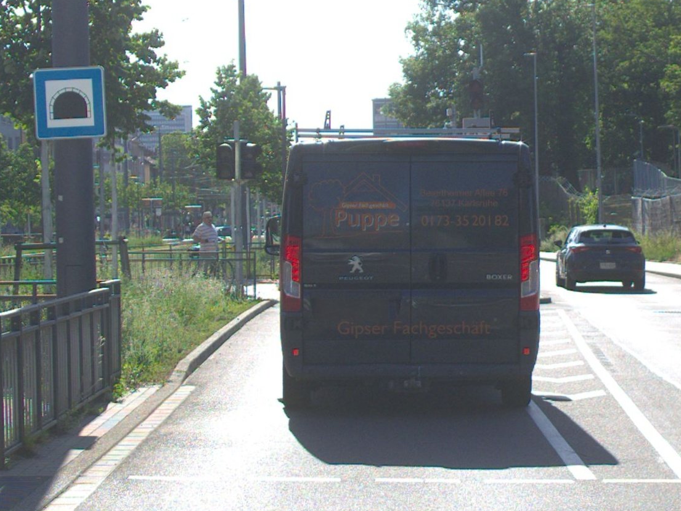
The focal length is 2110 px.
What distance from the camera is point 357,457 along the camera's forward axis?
13.9m

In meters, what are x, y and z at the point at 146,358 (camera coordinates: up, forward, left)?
(-0.99, 20.45, 1.87)

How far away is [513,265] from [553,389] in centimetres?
353

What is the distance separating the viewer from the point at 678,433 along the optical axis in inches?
604

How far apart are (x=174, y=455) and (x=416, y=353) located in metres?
2.67

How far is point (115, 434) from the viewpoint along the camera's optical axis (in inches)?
599

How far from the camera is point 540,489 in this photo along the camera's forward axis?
12367 millimetres

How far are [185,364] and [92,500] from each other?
9.67 metres

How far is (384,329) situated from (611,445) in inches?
84.3

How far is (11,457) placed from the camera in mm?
12755

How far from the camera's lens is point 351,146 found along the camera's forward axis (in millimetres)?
18323

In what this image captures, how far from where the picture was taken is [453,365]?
51.9 feet

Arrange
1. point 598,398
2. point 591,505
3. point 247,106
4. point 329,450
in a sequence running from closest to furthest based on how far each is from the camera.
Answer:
point 591,505 < point 329,450 < point 598,398 < point 247,106

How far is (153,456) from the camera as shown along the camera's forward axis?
1385 centimetres

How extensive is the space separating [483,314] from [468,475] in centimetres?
292

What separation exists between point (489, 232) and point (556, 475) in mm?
3229

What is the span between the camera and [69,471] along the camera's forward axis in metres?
12.9

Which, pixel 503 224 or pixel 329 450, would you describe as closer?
pixel 329 450

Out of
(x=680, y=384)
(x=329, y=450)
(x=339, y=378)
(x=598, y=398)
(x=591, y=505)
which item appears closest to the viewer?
(x=591, y=505)

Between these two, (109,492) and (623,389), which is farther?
(623,389)

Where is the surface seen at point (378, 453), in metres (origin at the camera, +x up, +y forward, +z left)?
(-1.31, 14.04, -0.25)

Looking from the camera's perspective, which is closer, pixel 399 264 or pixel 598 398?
pixel 399 264

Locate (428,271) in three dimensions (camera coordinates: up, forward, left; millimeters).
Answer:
(-121, 15782, -656)
